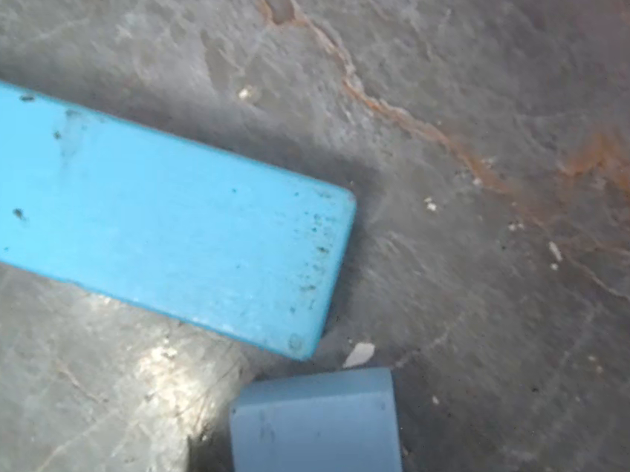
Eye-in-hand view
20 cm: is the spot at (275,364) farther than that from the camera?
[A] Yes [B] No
[B]
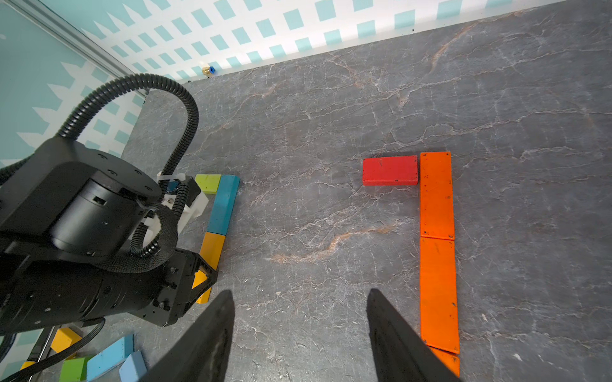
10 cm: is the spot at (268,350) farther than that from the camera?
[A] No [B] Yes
[B]
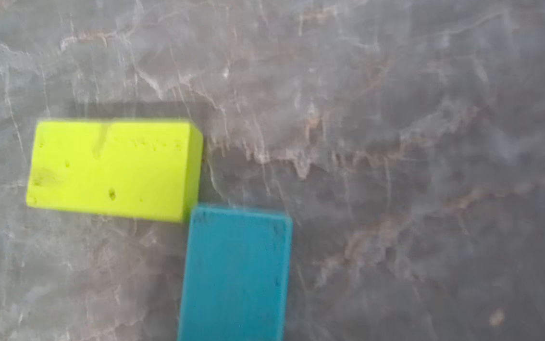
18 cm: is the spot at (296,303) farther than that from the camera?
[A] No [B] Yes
[A]
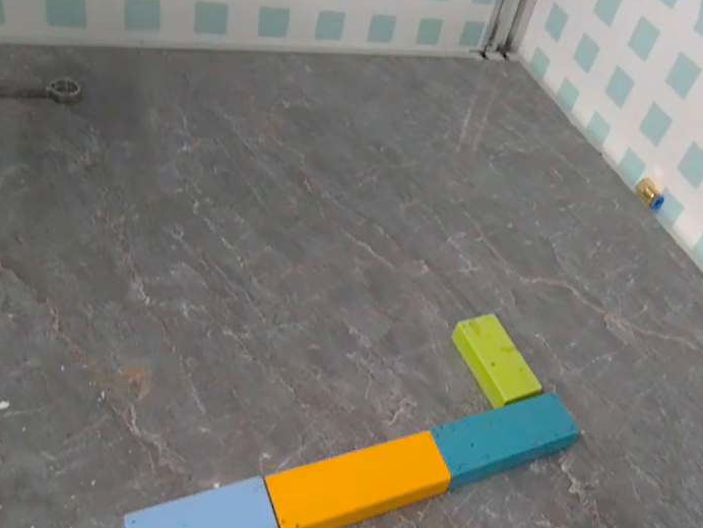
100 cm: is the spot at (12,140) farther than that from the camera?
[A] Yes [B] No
[B]
